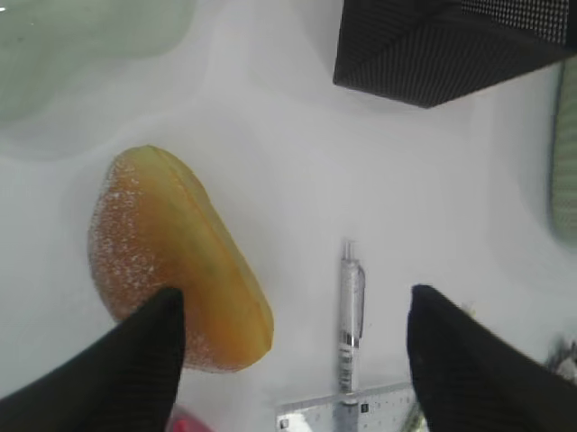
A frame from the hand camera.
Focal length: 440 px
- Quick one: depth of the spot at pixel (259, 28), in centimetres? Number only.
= 25.3
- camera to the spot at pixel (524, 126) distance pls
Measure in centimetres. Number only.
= 31.6
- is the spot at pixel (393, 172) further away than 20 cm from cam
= Yes.
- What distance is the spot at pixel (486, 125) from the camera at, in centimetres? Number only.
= 30.4
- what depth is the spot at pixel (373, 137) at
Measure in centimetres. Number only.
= 27.6
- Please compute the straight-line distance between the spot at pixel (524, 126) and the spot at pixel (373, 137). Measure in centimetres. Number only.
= 12.1
